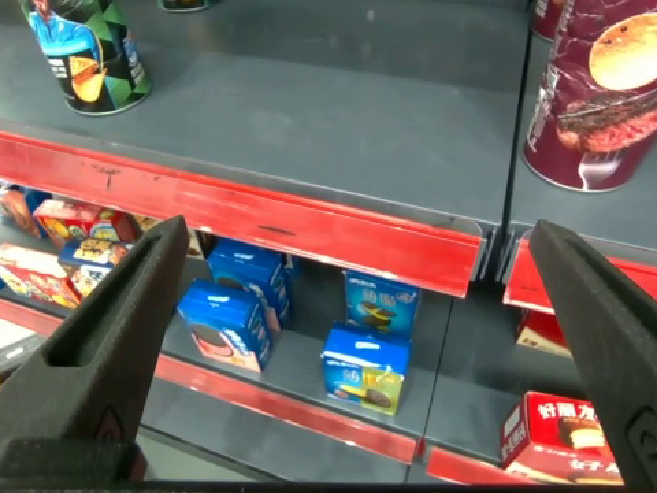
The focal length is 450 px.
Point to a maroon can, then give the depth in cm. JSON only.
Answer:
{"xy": [613, 82], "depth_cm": 22.3}

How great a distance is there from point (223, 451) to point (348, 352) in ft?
1.72

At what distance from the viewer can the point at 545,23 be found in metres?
0.39

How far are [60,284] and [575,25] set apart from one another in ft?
2.33

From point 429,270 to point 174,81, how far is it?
267 mm

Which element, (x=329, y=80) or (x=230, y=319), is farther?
(x=230, y=319)

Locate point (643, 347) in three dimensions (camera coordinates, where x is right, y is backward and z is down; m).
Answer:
(0.057, -0.080, 0.018)

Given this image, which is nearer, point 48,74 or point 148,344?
point 148,344

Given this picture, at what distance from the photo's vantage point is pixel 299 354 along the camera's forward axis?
641 millimetres

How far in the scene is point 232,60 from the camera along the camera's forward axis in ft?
1.30

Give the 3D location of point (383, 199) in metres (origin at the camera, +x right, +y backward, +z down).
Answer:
(0.036, -0.296, -0.031)

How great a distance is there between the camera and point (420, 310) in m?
0.69

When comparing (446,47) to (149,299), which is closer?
(149,299)

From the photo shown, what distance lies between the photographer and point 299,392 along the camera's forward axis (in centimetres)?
60.9

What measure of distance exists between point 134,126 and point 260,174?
11.6cm

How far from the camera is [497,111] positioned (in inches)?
13.50

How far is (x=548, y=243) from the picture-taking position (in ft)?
0.37

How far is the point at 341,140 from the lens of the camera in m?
0.33
